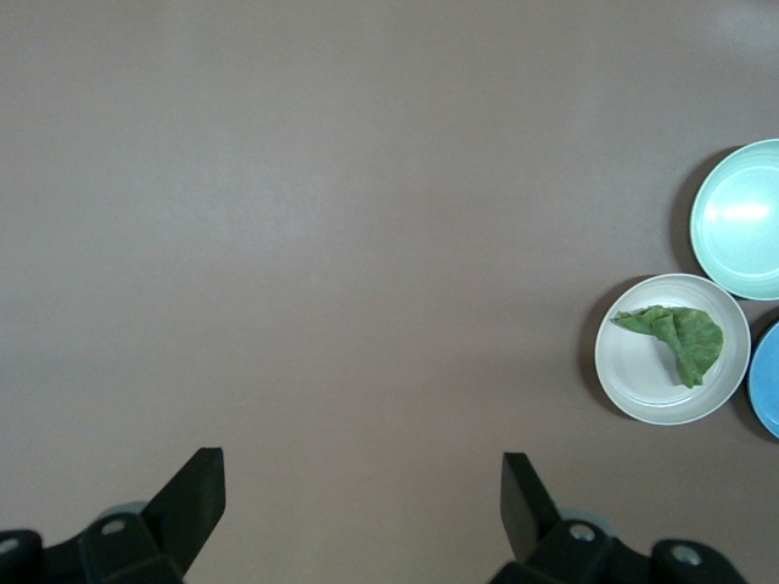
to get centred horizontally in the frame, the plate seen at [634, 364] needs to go left.
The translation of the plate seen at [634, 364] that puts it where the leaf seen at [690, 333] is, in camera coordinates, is 63 millimeters right, 42 millimeters up and 18 millimeters back.
